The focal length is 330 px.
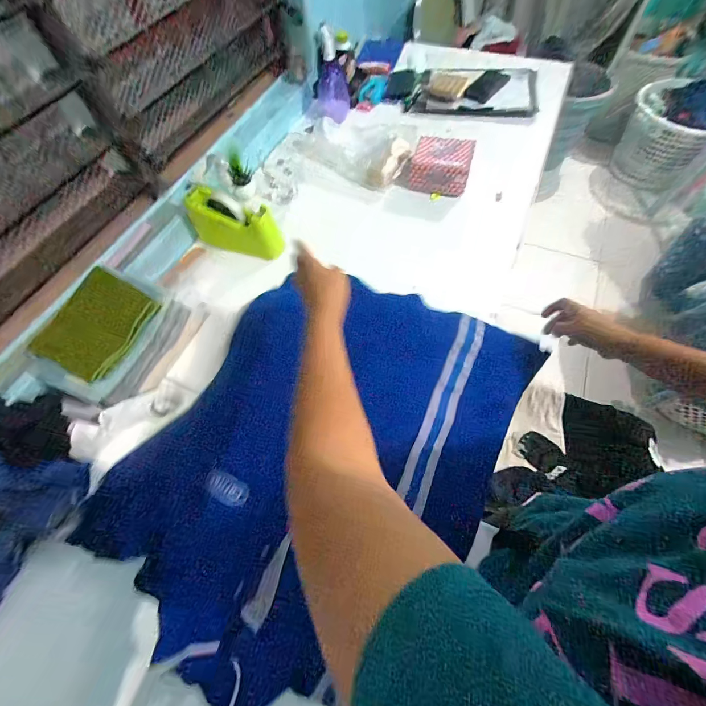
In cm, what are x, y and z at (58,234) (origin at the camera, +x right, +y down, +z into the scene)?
(-58.2, -23.4, 66.2)

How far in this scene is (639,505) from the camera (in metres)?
0.243

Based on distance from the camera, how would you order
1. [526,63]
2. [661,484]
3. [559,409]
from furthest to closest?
[526,63] > [559,409] > [661,484]

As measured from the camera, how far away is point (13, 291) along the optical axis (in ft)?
2.078

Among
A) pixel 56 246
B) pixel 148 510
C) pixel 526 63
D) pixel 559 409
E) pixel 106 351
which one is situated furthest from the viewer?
pixel 526 63

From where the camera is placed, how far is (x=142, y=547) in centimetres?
46.6

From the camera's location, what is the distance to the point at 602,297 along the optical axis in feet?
4.716

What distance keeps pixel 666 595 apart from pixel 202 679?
0.513 metres

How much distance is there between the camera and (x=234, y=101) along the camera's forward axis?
2.945 ft

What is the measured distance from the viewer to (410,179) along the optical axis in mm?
808

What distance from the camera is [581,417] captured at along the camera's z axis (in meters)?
0.846

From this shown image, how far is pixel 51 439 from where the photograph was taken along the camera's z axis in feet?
1.758

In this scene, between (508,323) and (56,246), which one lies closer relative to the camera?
(56,246)

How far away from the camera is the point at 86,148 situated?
62.0 centimetres

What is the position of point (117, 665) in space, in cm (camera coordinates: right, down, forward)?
(-29.8, 39.5, 42.3)

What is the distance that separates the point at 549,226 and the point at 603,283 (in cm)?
44.8

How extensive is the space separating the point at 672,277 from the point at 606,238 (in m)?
0.492

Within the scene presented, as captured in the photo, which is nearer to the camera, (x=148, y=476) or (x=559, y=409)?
(x=148, y=476)

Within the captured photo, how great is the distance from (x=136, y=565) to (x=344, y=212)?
838 mm

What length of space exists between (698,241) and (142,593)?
1768 millimetres

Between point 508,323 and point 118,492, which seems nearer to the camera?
point 118,492

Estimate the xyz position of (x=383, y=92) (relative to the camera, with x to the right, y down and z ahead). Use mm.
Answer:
(91, -781, 1004)

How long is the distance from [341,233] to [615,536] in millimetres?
879
